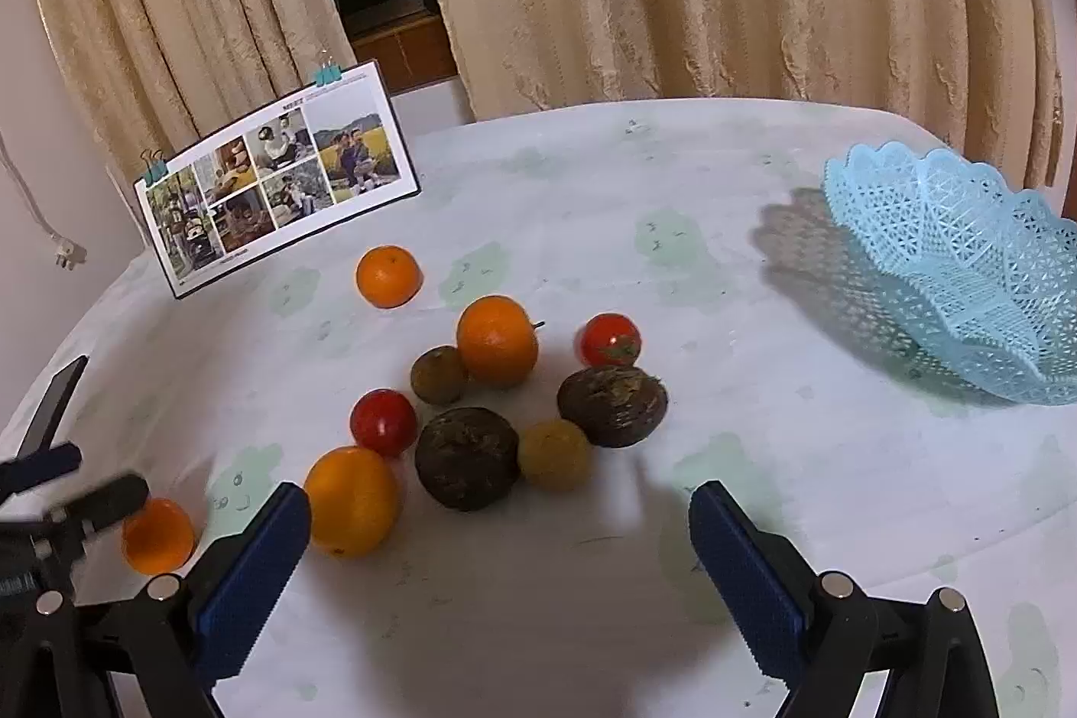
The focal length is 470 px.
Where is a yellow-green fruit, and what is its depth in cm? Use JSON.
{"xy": [553, 449], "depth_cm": 15.5}
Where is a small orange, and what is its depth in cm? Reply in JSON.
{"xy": [387, 274], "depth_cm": 27.2}
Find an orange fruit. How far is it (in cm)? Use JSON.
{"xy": [349, 484], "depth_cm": 15.6}
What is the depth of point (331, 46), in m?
0.583
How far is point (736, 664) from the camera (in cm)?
10.4
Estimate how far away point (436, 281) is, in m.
0.296
